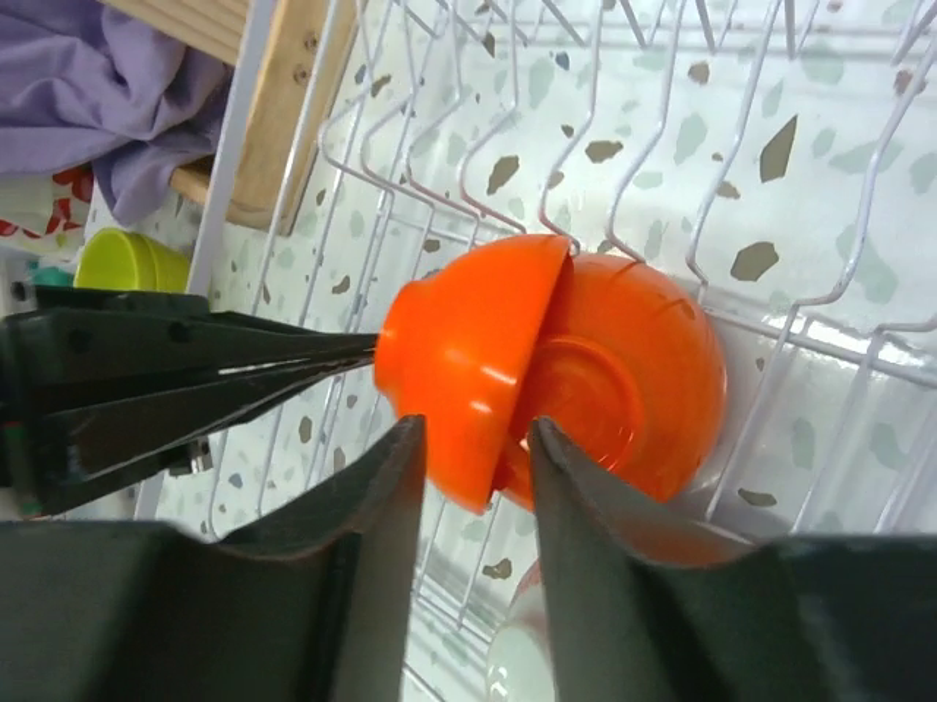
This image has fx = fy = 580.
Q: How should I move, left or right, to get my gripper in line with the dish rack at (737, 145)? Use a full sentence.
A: Relative to the end effector, the dish rack at (737, 145) falls on the right.
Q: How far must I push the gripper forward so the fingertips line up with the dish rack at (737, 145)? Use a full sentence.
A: The gripper's remaining advance to be level with the dish rack at (737, 145) is 0.140m.
